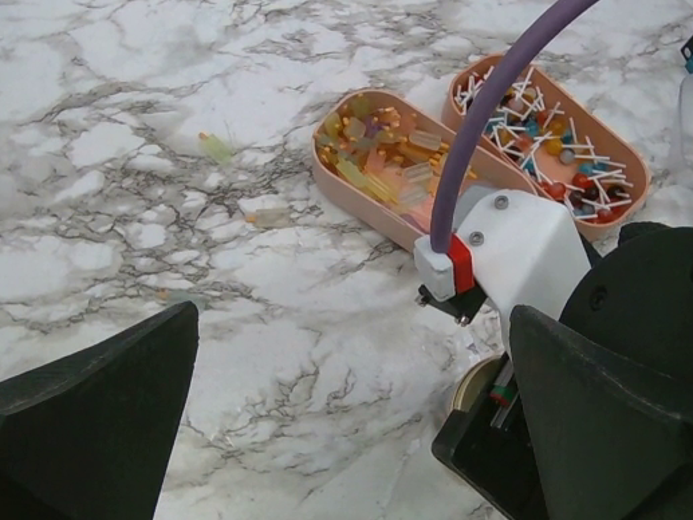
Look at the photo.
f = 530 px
depth reading for the spot at pixel (637, 283): 5in
depth reading for the spot at pixel (522, 268): 7in
depth reading for the spot at pixel (166, 268): 16in
depth reading for the spot at pixel (307, 358): 16in
depth reading for the spot at pixel (349, 105): 17in
depth reading for the spot at pixel (318, 195): 18in
the spot at pixel (430, 469) z-depth: 15in
the spot at pixel (430, 469) / the spot at pixel (637, 283) distance: 11in
